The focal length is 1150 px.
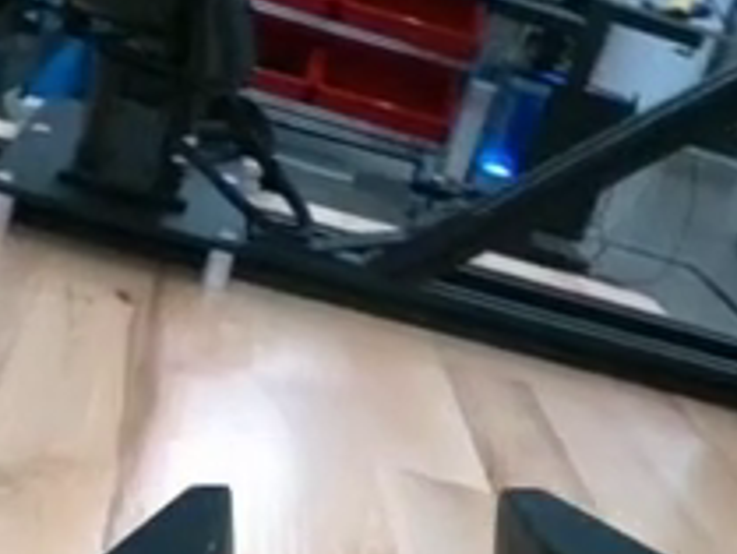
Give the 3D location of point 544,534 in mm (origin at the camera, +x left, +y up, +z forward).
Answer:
(-14, -21, 93)

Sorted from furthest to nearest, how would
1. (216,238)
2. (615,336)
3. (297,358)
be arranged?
1. (615,336)
2. (216,238)
3. (297,358)

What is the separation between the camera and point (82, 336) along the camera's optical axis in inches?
17.39

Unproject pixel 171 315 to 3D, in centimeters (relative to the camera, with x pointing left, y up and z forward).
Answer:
(8.7, -1.7, 49.4)

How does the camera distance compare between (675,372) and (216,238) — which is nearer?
(216,238)

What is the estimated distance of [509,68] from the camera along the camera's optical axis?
3.81 m

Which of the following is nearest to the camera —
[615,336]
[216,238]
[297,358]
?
[297,358]

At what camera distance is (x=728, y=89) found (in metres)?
0.56

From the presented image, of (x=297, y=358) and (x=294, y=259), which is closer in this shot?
(x=297, y=358)

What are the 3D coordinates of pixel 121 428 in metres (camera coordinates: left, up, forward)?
(0.085, -0.052, 0.383)

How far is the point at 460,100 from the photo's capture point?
386.4 centimetres

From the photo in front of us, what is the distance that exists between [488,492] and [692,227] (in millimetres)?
3822

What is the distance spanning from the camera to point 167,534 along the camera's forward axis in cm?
9.2

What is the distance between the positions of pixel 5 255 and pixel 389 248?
7.45 inches

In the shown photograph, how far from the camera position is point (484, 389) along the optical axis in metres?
0.53

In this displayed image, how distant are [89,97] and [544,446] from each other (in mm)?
265

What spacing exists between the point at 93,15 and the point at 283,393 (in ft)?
0.65

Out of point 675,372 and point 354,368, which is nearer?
point 354,368

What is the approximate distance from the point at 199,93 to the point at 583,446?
0.787 ft

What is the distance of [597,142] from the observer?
57.7 cm

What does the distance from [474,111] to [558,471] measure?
3.44m

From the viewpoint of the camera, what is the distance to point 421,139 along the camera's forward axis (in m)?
3.92

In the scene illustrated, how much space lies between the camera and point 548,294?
0.63m
